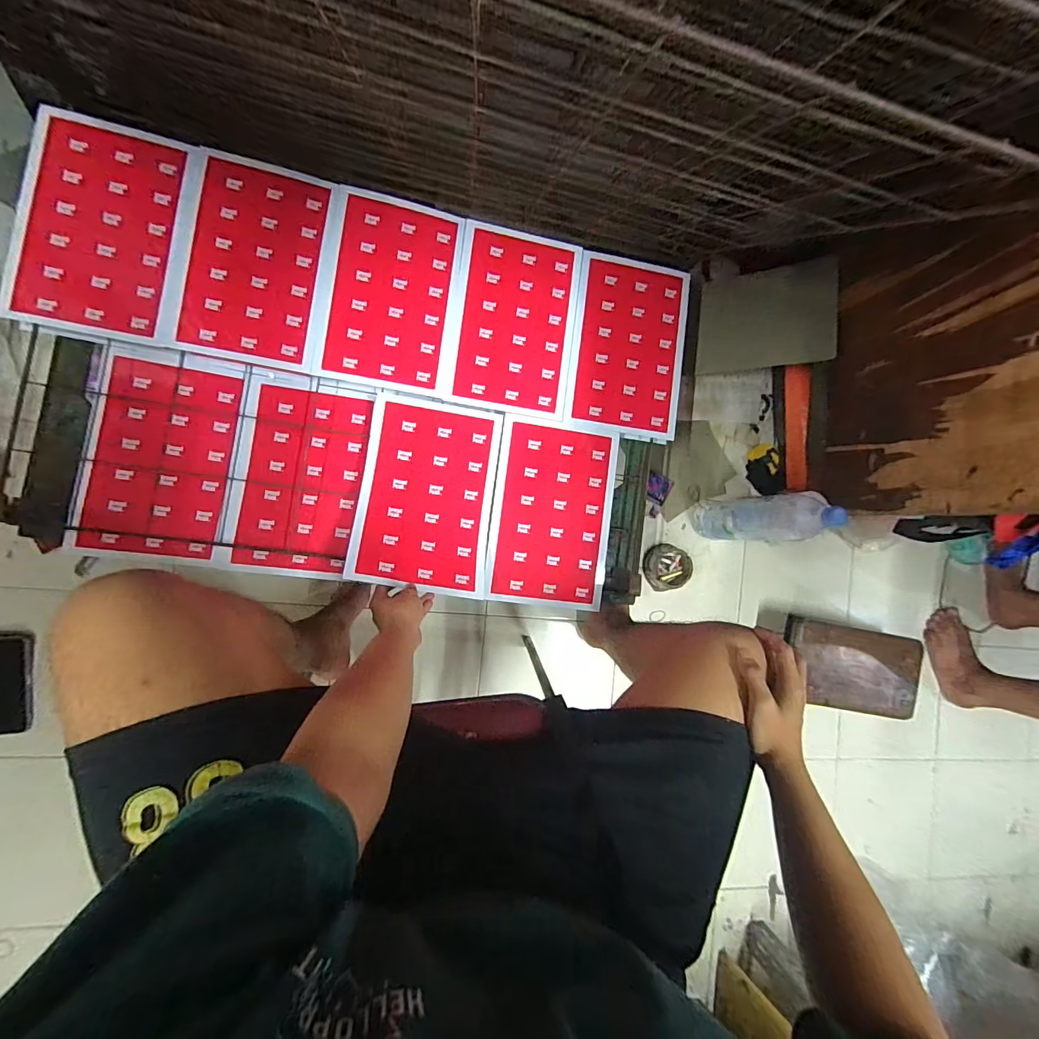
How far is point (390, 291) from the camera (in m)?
0.745
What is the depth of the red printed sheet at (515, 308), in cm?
78.2
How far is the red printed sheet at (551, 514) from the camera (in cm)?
77.8
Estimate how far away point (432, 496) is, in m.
0.678
